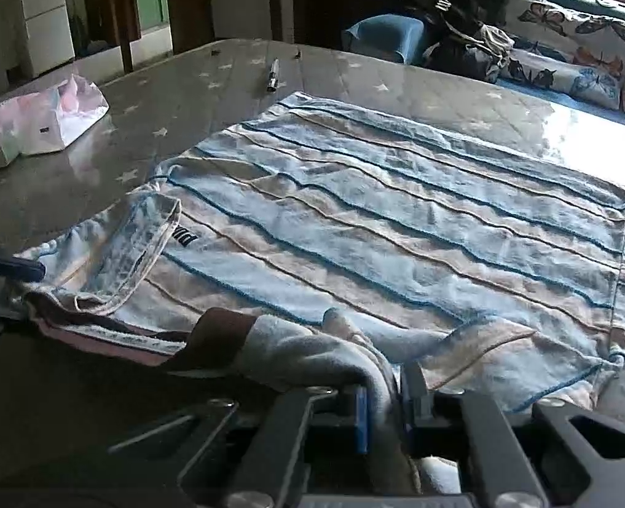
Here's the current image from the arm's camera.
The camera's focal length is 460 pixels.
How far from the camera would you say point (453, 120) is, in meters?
about 0.487 meters
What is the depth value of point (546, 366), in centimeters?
about 21.1 centimeters
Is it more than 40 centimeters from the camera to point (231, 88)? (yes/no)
yes
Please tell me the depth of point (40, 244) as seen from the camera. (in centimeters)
about 35.2 centimeters
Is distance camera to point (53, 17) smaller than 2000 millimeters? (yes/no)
no
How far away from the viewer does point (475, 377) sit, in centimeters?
about 21.0 centimeters
